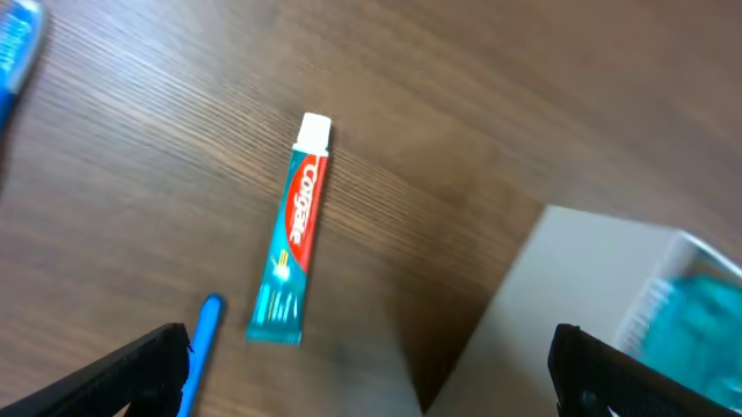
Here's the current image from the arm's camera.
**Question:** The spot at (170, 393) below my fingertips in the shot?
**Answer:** Yes.

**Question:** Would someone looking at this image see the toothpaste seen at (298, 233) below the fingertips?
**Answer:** No.

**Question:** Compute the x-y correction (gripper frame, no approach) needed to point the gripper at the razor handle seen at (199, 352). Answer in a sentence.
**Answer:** You'd move 0.102 m left and 0.103 m down.

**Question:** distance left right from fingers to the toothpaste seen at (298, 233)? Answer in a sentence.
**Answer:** It's 0.042 m left.

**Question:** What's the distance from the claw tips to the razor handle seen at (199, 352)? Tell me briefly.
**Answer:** Close to 0.172 m.

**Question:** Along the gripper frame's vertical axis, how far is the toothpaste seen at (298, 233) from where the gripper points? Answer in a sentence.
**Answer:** It's 0.037 m down in the gripper's frame.

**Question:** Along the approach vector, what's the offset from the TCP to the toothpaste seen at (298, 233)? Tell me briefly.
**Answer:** Close to 0.121 m.

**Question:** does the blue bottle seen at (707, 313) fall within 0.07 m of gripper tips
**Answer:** No

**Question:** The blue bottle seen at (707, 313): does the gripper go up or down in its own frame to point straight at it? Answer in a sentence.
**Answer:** You'd move down.

